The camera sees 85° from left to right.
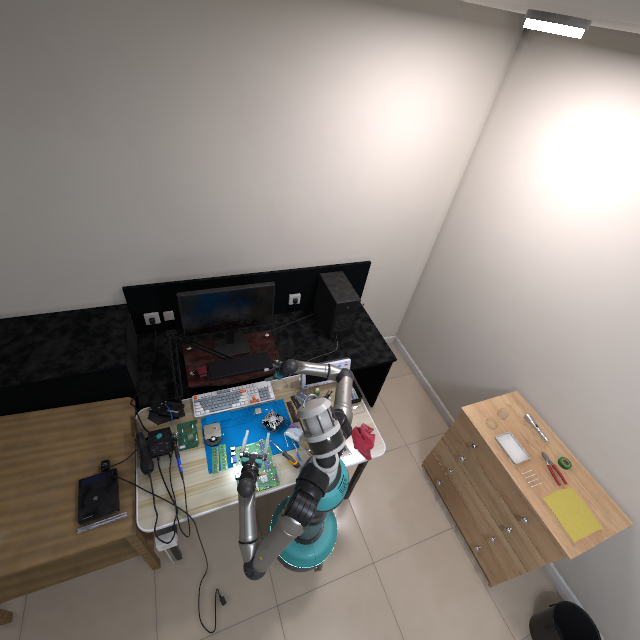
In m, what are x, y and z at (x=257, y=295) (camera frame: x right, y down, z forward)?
(-0.340, -0.133, 1.899)

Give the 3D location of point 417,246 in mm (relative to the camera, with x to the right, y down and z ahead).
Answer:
(751, -566, 2687)

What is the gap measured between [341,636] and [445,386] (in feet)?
5.816

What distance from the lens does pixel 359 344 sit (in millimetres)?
2502

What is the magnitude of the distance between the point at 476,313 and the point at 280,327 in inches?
54.36

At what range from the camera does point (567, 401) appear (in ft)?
6.303

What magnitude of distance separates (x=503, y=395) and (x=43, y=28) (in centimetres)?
276.1

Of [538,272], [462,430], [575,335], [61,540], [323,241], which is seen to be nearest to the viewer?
[61,540]

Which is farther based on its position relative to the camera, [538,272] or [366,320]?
[366,320]

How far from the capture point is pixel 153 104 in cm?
150.3

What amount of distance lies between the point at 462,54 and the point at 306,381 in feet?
6.335

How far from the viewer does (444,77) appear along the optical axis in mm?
1864

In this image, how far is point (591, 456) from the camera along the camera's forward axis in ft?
6.053

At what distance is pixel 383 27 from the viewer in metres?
1.607

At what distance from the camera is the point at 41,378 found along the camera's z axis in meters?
1.687

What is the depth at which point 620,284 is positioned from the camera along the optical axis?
1604 mm

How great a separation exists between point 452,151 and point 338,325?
1.327 meters

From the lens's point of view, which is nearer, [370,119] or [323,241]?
[370,119]

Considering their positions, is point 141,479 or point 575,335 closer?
point 141,479

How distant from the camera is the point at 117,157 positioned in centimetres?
159.1

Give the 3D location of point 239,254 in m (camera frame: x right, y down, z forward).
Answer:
(-0.501, -0.408, 2.174)

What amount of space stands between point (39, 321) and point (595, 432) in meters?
3.035

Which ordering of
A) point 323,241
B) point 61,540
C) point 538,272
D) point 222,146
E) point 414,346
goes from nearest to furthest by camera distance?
point 61,540
point 222,146
point 538,272
point 323,241
point 414,346
